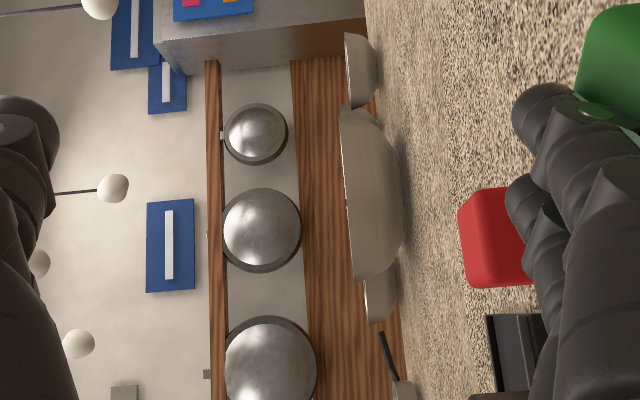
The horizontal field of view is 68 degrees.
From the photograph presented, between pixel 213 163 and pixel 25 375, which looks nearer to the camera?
pixel 25 375

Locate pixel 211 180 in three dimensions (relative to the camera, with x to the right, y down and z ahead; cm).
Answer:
(-75.2, -13.5, 326.2)

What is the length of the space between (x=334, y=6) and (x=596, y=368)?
3.380 meters

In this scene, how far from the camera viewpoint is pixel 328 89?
138.06 inches

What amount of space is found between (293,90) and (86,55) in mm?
1757

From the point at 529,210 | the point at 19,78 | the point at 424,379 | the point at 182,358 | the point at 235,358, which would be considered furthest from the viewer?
the point at 19,78

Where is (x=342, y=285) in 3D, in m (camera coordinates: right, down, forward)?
(0.151, 0.574, 3.159)

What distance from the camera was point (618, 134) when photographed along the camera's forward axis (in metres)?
0.109

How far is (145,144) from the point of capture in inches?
141.22

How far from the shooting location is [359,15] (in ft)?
10.284

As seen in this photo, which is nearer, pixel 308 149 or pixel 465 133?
pixel 465 133

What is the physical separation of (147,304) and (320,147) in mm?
1647

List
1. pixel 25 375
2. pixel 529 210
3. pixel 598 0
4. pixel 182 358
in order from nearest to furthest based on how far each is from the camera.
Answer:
pixel 25 375 < pixel 529 210 < pixel 598 0 < pixel 182 358

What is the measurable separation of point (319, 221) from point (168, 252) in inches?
42.77

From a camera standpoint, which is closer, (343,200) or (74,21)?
(343,200)

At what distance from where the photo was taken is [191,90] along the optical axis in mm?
3664

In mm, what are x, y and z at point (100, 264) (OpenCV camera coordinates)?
(-1581, 465, 3391)

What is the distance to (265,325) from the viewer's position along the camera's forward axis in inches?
118.33

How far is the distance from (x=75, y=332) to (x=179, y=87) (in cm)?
188.7

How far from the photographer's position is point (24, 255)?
99 mm

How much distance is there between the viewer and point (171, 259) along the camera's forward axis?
330.1cm

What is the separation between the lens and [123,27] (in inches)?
148.83

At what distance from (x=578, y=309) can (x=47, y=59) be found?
4545mm
